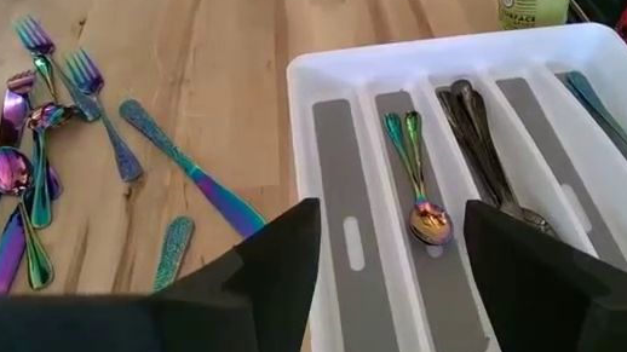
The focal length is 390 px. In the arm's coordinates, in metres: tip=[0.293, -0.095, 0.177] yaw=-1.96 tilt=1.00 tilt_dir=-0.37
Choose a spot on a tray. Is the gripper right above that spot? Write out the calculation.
Tray: pixel (338, 68)
Where the gripper would land: (383, 344)
Error right in the picture ≈ -0.035 m
Error up in the picture ≈ 0.221 m
Picture right, in the arm's axes = (cos(yaw), sin(yaw)) = (cos(-1.96), sin(-1.96)) = (-0.379, -0.925)
Picture up, in the arm's axes = (-sin(yaw), cos(yaw)) = (0.925, -0.379)
Move = error right × picture right + error up × picture up = -0.035 × (-0.379, -0.925) + 0.221 × (0.925, -0.379) = (0.218, -0.051) m
New position = tip + move = (0.293, -0.095) + (0.218, -0.051) = (0.511, -0.146) m
Distance to move = √(0.218² + (-0.051)²) = 0.224 m
Lined up (within 0.02 m)? 0.224 ≥ 0.02, so no
